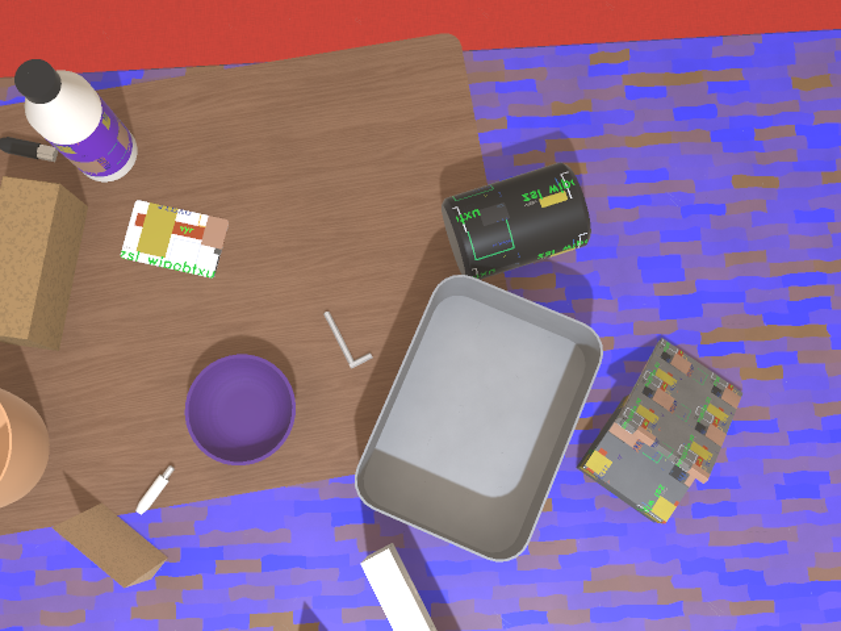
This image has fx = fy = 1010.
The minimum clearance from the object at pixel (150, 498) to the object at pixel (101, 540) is 14 mm.
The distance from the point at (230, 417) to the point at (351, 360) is 113 mm.
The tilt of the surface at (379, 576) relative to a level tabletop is 0°.
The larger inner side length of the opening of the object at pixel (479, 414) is 193 mm.
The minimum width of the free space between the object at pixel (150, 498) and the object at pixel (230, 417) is 36 mm.
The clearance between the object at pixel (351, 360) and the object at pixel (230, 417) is 56 mm.
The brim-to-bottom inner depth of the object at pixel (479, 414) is 79 mm.
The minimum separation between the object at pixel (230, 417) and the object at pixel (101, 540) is 93 mm.
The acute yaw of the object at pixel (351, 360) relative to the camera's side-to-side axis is 63°.
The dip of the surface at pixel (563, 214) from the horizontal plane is 22°.
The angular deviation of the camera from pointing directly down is 10°.
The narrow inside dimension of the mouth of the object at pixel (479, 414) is 139 mm.
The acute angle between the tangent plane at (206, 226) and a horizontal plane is 0°.
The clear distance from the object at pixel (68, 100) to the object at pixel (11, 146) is 14 mm.
